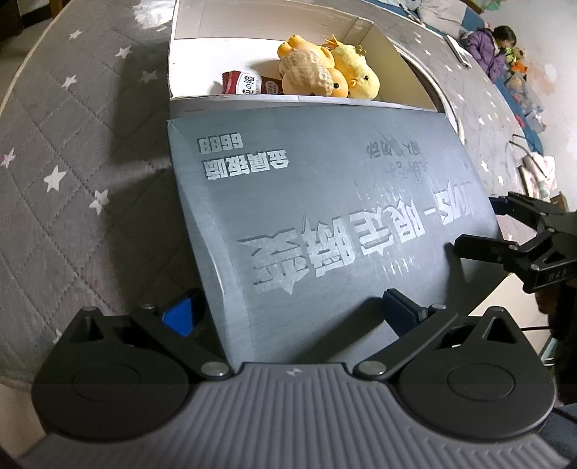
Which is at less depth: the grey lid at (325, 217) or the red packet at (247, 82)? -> the grey lid
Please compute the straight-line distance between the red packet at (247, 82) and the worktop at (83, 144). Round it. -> about 0.17 m
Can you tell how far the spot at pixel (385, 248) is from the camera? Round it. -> about 0.16 m
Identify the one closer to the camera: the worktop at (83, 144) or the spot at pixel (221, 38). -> the worktop at (83, 144)
